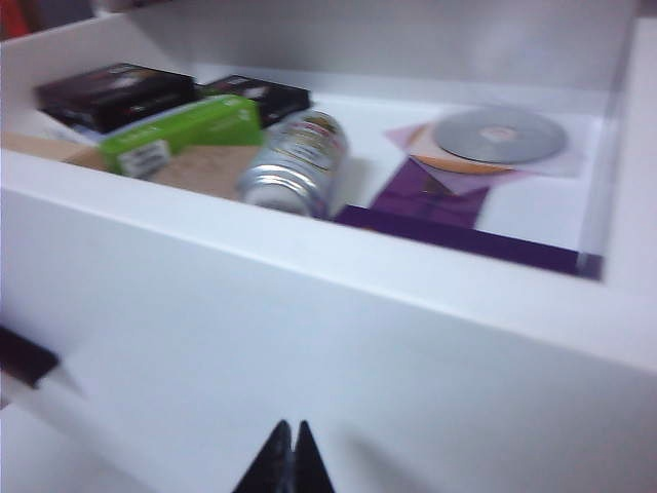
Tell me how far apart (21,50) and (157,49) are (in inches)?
6.55

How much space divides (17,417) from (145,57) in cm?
41.9

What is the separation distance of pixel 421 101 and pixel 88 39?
0.369 m

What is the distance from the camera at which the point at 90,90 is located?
417 mm

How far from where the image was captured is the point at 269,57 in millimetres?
534

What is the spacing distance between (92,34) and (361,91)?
304 mm

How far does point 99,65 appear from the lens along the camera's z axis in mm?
530

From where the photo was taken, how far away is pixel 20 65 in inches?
18.05

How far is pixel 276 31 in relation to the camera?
1.674 feet

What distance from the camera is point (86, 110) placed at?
1.255ft

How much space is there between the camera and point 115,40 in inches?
21.32

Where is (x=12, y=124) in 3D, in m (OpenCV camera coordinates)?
(-0.310, -0.116, 0.451)

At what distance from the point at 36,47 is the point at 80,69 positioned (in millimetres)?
48

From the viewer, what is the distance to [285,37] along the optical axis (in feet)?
1.670

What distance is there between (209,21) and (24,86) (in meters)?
0.209

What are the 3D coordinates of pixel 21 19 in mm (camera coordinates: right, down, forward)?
(-1103, -796, 1635)

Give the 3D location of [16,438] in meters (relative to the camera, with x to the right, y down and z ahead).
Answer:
(-0.277, 0.168, 0.407)

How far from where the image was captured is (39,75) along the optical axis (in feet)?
1.558
